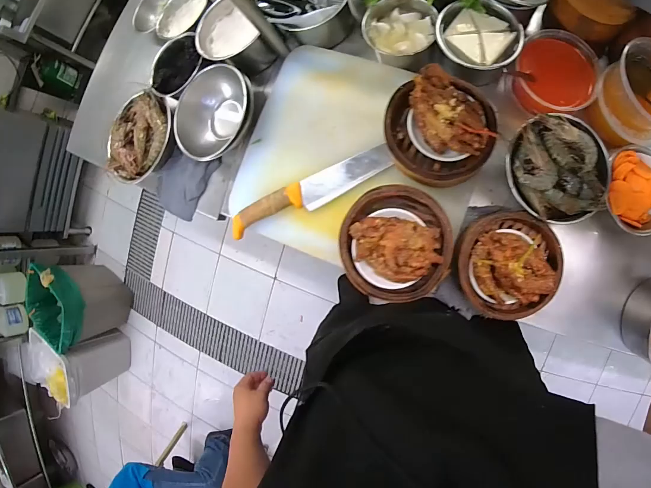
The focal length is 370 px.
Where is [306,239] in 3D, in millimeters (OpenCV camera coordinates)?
(-32, -7, 623)

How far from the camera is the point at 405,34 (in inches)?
21.10

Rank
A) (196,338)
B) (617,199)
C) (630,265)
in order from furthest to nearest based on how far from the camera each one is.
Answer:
1. (196,338)
2. (630,265)
3. (617,199)

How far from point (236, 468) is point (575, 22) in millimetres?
916

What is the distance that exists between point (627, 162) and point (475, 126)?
0.284 metres

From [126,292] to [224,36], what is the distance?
1630 mm

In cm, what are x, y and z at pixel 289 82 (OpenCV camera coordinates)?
(-7.6, -28.3, 61.0)

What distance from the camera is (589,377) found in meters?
1.223

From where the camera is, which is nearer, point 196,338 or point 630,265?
point 630,265

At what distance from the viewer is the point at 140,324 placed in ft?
5.977

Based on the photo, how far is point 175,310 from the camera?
182.1 centimetres

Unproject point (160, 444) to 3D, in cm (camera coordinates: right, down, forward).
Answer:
(-108.3, 117.9, 182.8)

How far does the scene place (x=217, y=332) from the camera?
1.776m

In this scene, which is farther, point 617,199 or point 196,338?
point 196,338

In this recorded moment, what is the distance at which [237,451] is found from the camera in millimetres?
548

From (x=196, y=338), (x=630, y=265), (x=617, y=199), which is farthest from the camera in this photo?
(x=196, y=338)

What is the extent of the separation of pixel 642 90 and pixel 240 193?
0.715m

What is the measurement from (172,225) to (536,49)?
169.6 cm

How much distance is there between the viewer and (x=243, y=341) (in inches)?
66.57

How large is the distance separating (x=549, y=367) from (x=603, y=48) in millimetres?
1291

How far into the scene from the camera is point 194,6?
0.683 m

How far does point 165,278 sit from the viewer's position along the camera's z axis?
1768 millimetres
